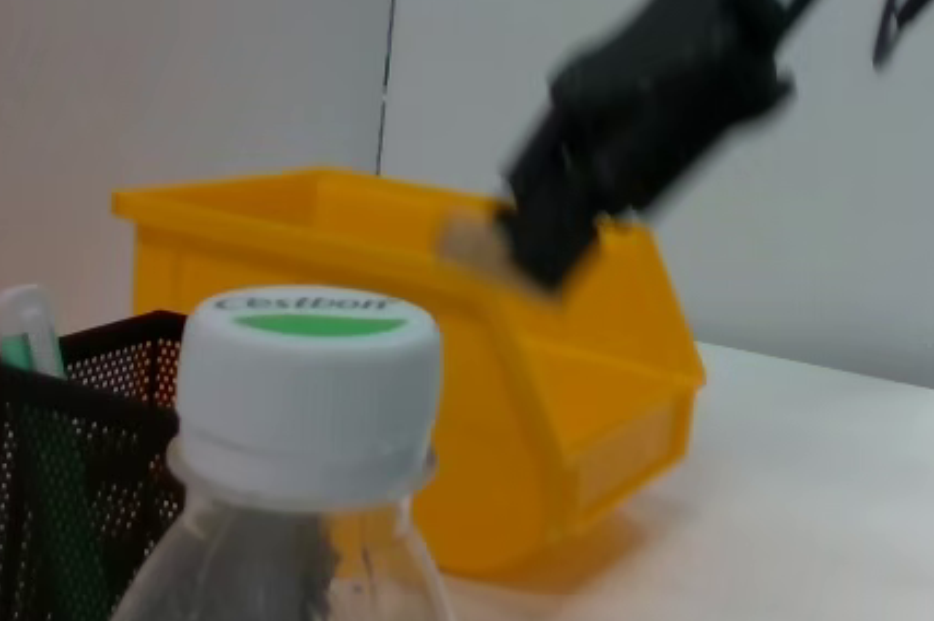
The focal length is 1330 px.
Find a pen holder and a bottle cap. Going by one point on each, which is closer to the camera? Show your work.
Pen holder: at (77, 499), depth ≈ 34.5 cm
Bottle cap: at (307, 381), depth ≈ 15.1 cm
Comparison: 15.1 < 34.5
Closer: bottle cap
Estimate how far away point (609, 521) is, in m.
0.569
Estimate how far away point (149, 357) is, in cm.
41.5
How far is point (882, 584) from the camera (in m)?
0.532
